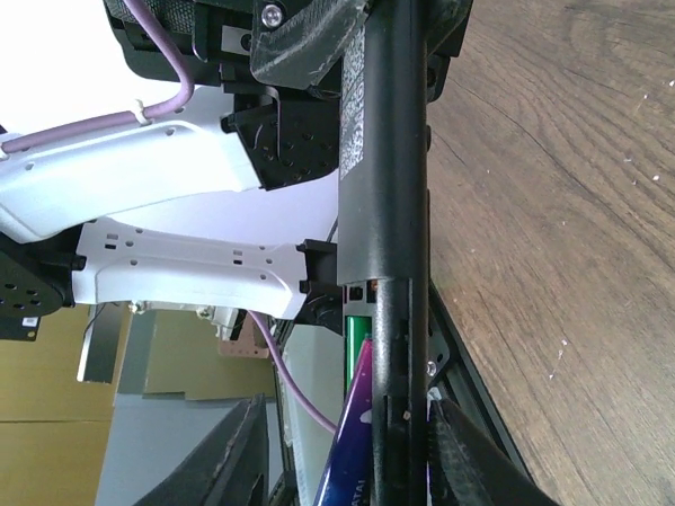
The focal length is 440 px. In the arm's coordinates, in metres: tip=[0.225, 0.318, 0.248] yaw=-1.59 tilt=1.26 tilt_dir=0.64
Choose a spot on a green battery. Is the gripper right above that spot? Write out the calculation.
Green battery: at (356, 325)
Where the gripper would land: (365, 424)
Gap right in the image ~ -0.002 m
Gap up in the image ~ 0.022 m
Image right, in the arm's axes = (cos(yaw), sin(yaw)) = (cos(-1.59), sin(-1.59)) = (-0.019, -1.000)
Image up, in the arm's axes = (-sin(yaw), cos(yaw)) = (1.000, -0.019)
Move = gap right * image right + gap up * image up = -0.002 * (-0.019, -1.000) + 0.022 * (1.000, -0.019) = (0.022, 0.002) m
Target = tip + move = (0.225, 0.318) + (0.022, 0.002) = (0.247, 0.320) m
Length of the move = sqrt(0.022**2 + 0.002**2) = 0.022 m
Lined up (within 0.02 m)? 0.022 >= 0.02, so no
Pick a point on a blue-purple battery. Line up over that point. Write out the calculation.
Blue-purple battery: at (339, 497)
Where the gripper would land: (365, 424)
Gap right in the image ~ -0.002 m
Gap up in the image ~ -0.014 m
Image right, in the arm's axes = (cos(yaw), sin(yaw)) = (cos(-1.59), sin(-1.59)) = (-0.019, -1.000)
Image up, in the arm's axes = (-sin(yaw), cos(yaw)) = (1.000, -0.019)
Move = gap right * image right + gap up * image up = -0.002 * (-0.019, -1.000) + (-0.014) * (1.000, -0.019) = (-0.014, 0.002) m
Target = tip + move = (0.225, 0.318) + (-0.014, 0.002) = (0.211, 0.320) m
Length of the move = sqrt((-0.014)**2 + 0.002**2) = 0.014 m
Lined up before moving (within 0.02 m)? 0.014 < 0.02, so yes
